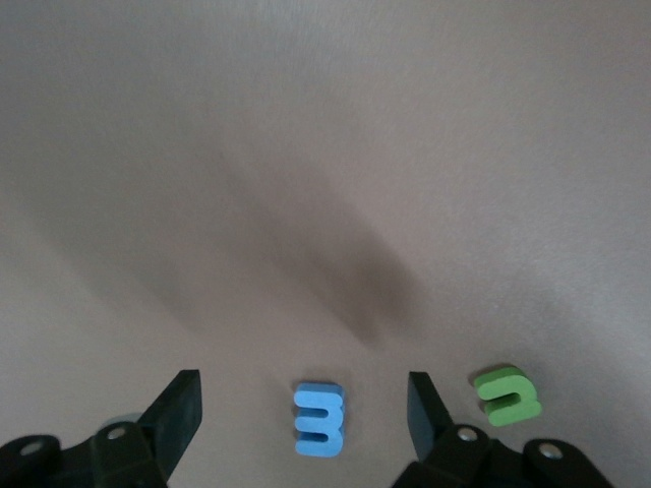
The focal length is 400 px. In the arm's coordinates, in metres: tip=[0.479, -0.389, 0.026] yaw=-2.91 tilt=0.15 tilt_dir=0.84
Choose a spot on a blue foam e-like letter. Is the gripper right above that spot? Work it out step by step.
Blue foam e-like letter: at (320, 418)
Spot straight below the gripper: (315, 362)
Gap right in the image ≈ 0.003 m
Gap up in the image ≈ -0.024 m
Image right, in the arm's axes = (cos(yaw), sin(yaw)) = (cos(-2.91), sin(-2.91)) = (-0.973, -0.230)
Image up, in the arm's axes = (-sin(yaw), cos(yaw)) = (0.230, -0.973)
Move = gap right · image right + gap up · image up = 0.003 · (-0.973, -0.230) + (-0.024) · (0.230, -0.973) = (-0.008, 0.023) m
Target = tip + move = (0.479, -0.389) + (-0.008, 0.023) = (0.471, -0.366) m
Distance to move = √((-0.008)² + 0.023²) = 0.024 m
Lined up (within 0.02 m)? 0.024 ≥ 0.02, so no
